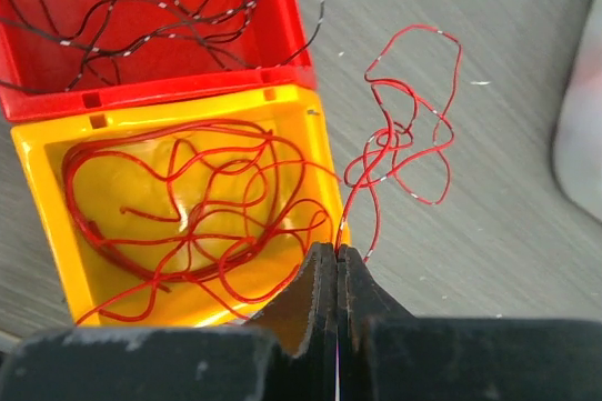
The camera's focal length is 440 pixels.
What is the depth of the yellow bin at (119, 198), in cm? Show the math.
Physical span ≈ 16.9 cm
Edge pixels: (47, 234), (338, 191)
Apparent span = √((338 − 47)² + (234 − 191)²) = 294 px
Depth = focal length × physical span / apparent span = 440 × 16.9 / 294 = 25.3 cm
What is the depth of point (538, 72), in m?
0.472
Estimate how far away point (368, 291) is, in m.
0.102
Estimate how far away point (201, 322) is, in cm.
23.2
